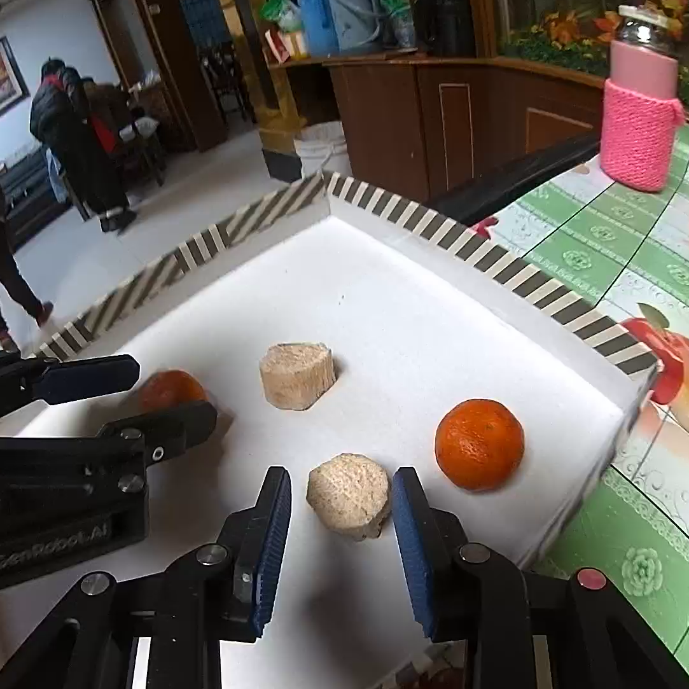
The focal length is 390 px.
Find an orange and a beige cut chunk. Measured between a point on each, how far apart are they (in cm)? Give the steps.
Orange: pixel (478, 441), depth ≈ 12.4 cm
Beige cut chunk: pixel (347, 490), depth ≈ 12.8 cm
Gap across the image ≈ 4.6 cm
Depth gap = 12.8 - 12.4 = 0.4 cm
Distance = sqrt(gap across the image^2 + depth gap^2) = sqrt(4.6^2 + 0.4^2) = 4.6 cm
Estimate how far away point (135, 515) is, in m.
0.09
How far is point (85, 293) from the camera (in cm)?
184.3
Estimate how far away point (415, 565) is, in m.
0.08
